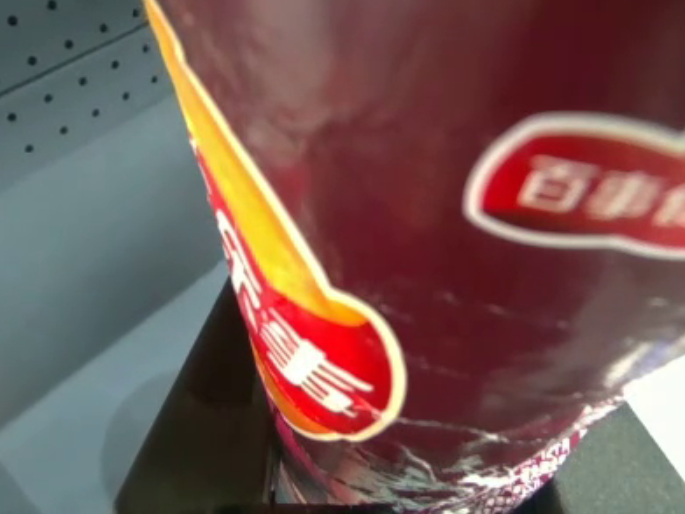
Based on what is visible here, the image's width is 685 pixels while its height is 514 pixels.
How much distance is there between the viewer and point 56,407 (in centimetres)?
24.8

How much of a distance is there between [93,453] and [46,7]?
0.252 meters

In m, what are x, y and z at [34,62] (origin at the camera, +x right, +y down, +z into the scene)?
(-0.184, -0.116, 0.336)

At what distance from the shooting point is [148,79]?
39.9 centimetres

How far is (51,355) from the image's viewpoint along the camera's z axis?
265 millimetres

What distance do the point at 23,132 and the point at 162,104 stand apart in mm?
94

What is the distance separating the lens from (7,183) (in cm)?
35.6

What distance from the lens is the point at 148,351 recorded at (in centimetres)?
27.0

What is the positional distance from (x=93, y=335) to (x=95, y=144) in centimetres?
15.8

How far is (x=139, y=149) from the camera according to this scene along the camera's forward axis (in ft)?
1.215

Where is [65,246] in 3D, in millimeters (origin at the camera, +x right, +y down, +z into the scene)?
(-154, -6, 313)

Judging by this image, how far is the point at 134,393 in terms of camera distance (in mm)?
255

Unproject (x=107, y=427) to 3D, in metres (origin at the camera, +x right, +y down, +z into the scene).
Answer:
(-0.102, 0.074, 0.244)

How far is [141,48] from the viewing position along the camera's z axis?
38.3 centimetres

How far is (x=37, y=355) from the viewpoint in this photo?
26.4 centimetres
